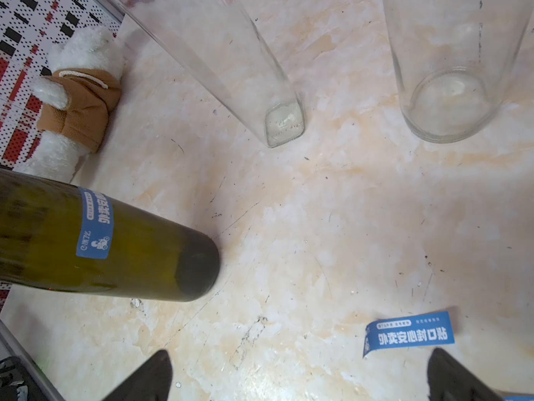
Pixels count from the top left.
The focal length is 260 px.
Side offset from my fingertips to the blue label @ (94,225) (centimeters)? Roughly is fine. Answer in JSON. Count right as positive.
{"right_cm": -15}
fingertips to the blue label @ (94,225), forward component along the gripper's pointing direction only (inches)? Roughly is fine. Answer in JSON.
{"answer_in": 4}
